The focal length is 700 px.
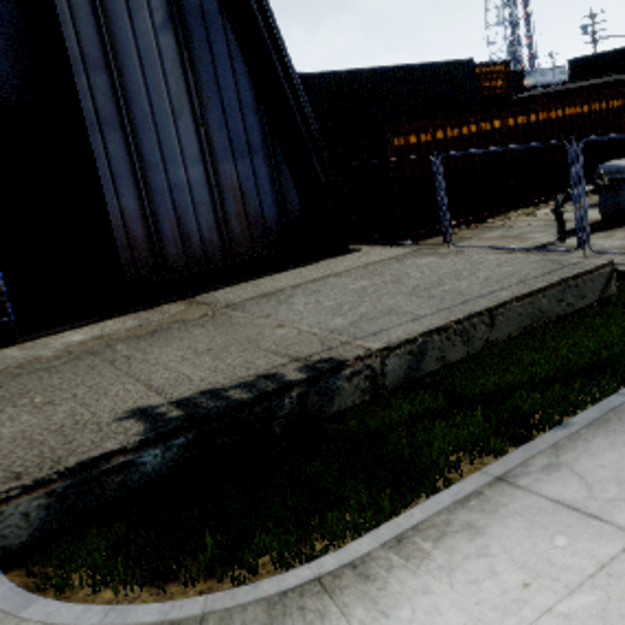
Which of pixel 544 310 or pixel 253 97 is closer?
pixel 544 310

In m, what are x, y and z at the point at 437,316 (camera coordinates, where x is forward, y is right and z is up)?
(8.54, 1.59, -0.05)

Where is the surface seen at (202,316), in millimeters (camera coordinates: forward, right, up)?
(11147, -1598, -55)

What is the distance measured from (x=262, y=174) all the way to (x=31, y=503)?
8765 millimetres

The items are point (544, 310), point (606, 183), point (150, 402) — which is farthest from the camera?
point (606, 183)

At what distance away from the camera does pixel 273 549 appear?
552cm

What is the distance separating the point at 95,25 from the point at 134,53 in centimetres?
71

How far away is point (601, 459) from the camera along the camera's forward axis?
17.6ft

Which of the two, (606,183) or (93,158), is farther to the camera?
(606,183)

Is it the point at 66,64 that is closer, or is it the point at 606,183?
the point at 66,64

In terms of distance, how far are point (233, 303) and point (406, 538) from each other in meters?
7.22

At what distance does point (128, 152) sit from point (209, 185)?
4.96 ft

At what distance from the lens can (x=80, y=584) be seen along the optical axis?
5620mm

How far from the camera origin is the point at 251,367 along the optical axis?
26.3 ft

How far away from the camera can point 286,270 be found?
13784mm

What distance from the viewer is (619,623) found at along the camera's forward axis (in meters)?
3.68

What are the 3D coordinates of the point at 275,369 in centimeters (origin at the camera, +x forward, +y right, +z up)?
(777, -35, -61)

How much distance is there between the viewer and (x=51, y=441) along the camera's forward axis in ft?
22.8

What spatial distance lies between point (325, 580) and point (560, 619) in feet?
5.14

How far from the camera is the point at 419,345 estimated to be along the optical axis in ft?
26.4

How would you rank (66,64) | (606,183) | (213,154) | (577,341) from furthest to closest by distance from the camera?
(606,183)
(213,154)
(66,64)
(577,341)

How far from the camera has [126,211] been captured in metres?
12.6

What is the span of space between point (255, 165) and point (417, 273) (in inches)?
165
